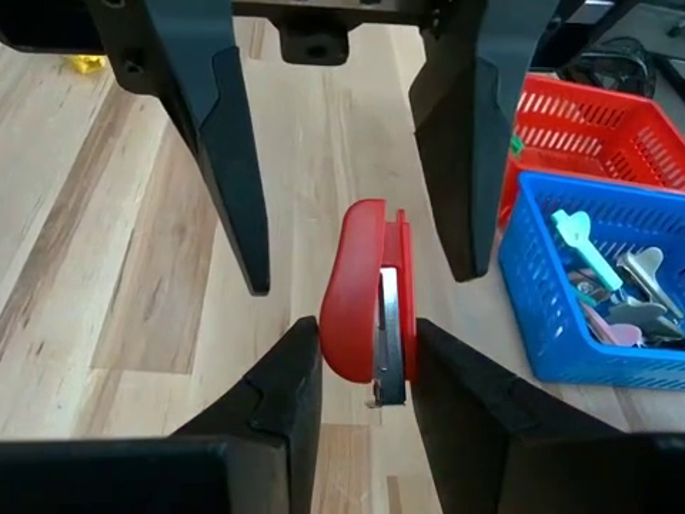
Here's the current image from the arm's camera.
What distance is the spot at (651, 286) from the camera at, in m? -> about 0.281m
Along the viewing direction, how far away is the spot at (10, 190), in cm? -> about 24.6cm
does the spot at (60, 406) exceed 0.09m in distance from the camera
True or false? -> true
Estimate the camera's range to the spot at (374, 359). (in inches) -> about 3.9in
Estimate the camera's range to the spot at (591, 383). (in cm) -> about 25.2cm
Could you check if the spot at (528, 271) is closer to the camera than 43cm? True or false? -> true
